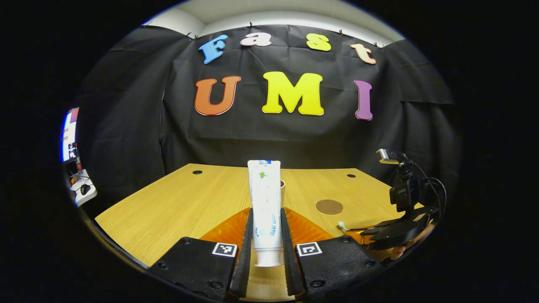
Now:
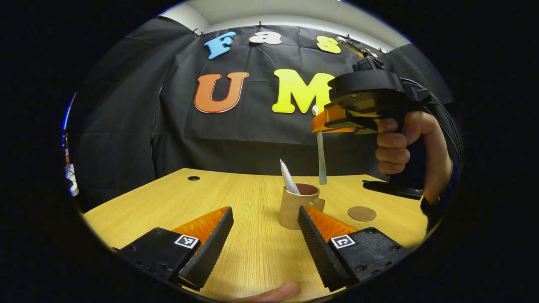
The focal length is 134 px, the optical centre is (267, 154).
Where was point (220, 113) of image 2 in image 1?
[217, 115]
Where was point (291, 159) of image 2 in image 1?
[280, 154]
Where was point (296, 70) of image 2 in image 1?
[284, 72]
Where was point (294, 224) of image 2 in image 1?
hidden
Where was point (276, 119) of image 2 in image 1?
[266, 119]
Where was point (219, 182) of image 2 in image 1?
[218, 175]
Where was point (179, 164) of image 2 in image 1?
[185, 160]
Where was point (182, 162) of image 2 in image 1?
[188, 158]
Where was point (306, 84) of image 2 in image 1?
[293, 85]
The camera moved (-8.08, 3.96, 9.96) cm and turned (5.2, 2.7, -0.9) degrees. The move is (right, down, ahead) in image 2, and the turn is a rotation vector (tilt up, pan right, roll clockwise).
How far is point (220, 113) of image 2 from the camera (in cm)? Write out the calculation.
Match in image 1: (217, 115)
Lens distortion: too large to triangulate
Depth ≈ 62.0 cm
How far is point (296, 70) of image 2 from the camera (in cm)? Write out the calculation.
Match in image 1: (284, 72)
Lens distortion: too large to triangulate
Depth ≈ 60.1 cm
